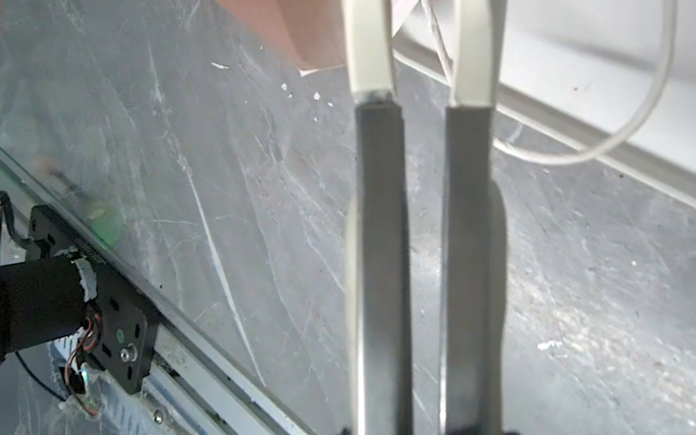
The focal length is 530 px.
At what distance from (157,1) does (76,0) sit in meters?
0.121

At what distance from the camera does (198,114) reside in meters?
0.379

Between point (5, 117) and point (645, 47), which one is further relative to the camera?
point (5, 117)

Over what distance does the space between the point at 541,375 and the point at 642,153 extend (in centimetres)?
10.4

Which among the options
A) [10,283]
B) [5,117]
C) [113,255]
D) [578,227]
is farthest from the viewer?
[5,117]

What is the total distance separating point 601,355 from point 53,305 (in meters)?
0.399

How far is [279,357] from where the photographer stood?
352 mm

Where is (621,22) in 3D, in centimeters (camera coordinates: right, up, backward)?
(10.8, 7.2, -18.9)

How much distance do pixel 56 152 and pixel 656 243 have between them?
0.508 m

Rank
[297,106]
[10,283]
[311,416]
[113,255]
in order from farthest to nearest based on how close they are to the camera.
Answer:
[113,255] → [10,283] → [311,416] → [297,106]

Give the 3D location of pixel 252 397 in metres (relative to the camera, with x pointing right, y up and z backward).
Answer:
(-0.058, -0.109, -0.372)

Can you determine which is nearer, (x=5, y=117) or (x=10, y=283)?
(x=10, y=283)

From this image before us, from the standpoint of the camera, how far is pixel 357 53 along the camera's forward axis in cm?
7.6

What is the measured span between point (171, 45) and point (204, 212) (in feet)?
0.383

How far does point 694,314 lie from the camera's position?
192mm

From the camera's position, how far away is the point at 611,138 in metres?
0.196

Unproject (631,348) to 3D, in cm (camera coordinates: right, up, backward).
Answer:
(11.7, -5.0, -20.9)

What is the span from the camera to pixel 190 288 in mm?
408

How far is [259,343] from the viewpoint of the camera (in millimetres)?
364

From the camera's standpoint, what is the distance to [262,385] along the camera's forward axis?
14.43 inches

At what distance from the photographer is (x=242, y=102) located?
34.7cm

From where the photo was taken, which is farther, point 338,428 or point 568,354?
point 338,428

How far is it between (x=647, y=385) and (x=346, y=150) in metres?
0.180
